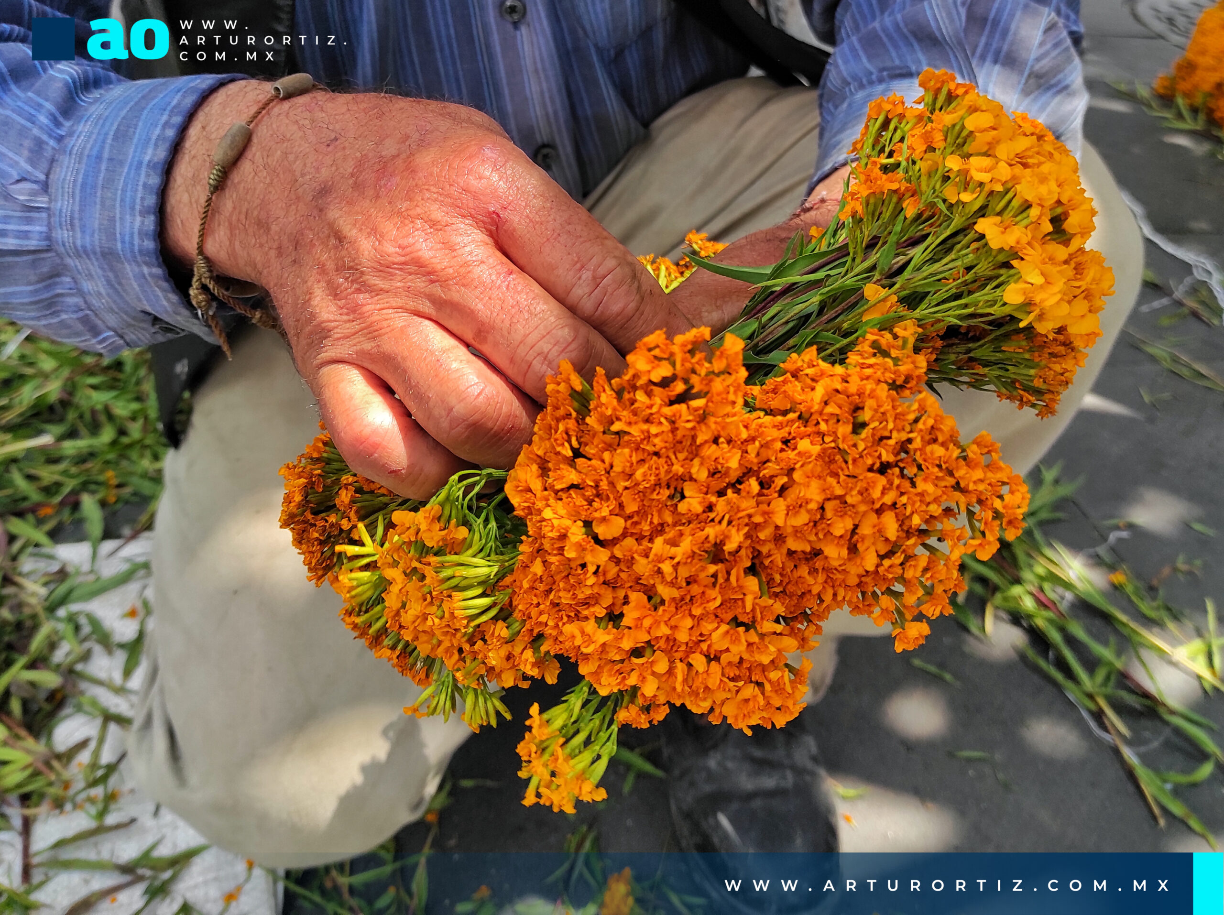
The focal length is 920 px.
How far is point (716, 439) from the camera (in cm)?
20.7
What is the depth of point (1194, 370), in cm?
57.9
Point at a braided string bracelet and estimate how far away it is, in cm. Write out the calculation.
Pixel: (203, 267)
Edges: (225, 355), (272, 83)
Size in the image = √((272 - 225)² + (355 - 83)²) = 276 px
True size ≈ 8.9 cm
Distance = focal length · true size / size in the image = 920 · 8.9 / 276 = 29.7 cm
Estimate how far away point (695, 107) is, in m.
0.44
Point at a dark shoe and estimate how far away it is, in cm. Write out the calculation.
Pixel: (746, 788)
Edges: (663, 755), (834, 822)
Size in the image = √((834 - 663)² + (822 - 755)²) = 184 px
True size ≈ 8.7 cm
Distance = focal length · true size / size in the image = 920 · 8.7 / 184 = 43.5 cm
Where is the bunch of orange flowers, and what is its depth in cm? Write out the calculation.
Pixel: (741, 462)
Edges: (410, 707), (1089, 212)
Size in the image = √((1089 - 410)² + (707 - 212)²) = 840 px
True size ≈ 20.3 cm
Distance = focal length · true size / size in the image = 920 · 20.3 / 840 = 22.2 cm
